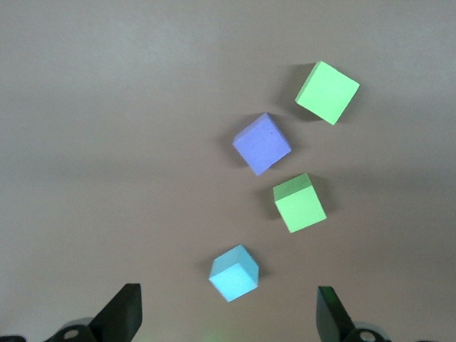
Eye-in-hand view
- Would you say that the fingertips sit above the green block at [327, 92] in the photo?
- No.
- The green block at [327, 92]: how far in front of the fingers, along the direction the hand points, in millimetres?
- The green block at [327, 92] lies ahead of the gripper tips, along the gripper axis, by 243 millimetres.
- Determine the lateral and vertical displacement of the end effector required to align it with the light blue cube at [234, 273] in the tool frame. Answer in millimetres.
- The alignment correction needed for the light blue cube at [234, 273] in the tool frame is 13 millimetres left and 109 millimetres down.
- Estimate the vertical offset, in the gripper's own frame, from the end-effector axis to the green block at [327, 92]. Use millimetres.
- In the gripper's own frame, the vertical correction needed to align with the green block at [327, 92] is 168 millimetres up.
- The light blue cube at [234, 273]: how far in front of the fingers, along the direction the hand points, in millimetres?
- The light blue cube at [234, 273] lies ahead of the gripper tips, along the gripper axis, by 327 millimetres.
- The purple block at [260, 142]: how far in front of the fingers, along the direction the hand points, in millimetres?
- The purple block at [260, 142] lies ahead of the gripper tips, along the gripper axis, by 266 millimetres.
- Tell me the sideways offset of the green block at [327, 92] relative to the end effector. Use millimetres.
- Centering the tool tip on the green block at [327, 92] calls for a sideways translation of 114 millimetres right.
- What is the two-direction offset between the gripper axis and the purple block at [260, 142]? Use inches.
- The sideways and vertical offset from the gripper's axis to the purple block at [260, 142] is 1.0 inches right and 4.1 inches up.
